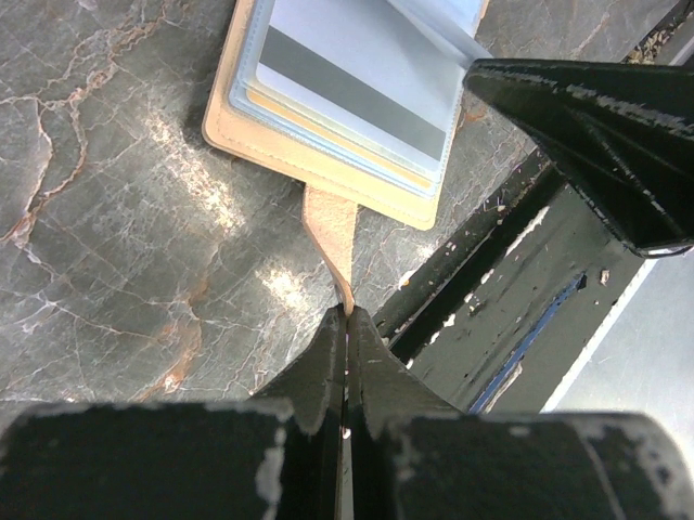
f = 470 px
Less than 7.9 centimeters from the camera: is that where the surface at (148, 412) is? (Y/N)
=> Y.
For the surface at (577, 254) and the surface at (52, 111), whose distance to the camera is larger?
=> The surface at (577, 254).
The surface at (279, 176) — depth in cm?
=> 17.3 centimeters.
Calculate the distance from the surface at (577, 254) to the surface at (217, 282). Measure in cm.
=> 22.9 centimeters.
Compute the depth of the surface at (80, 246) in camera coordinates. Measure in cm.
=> 14.1 centimeters.
